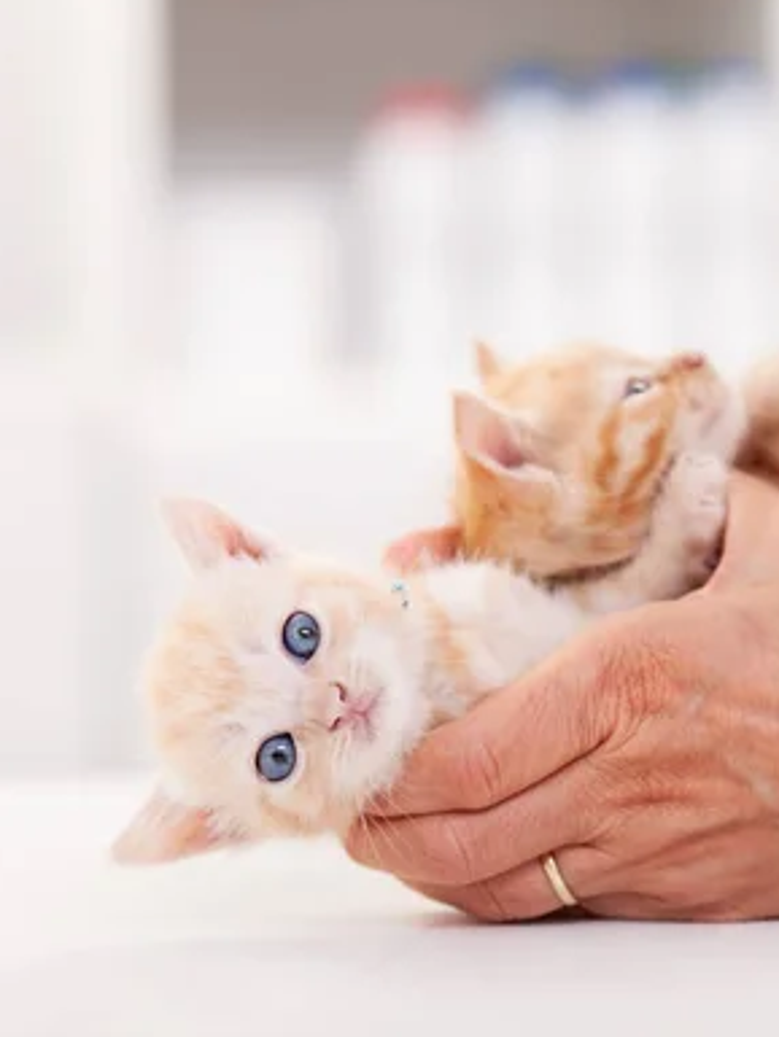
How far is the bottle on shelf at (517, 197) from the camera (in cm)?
218.6
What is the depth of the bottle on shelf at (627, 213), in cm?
218.6
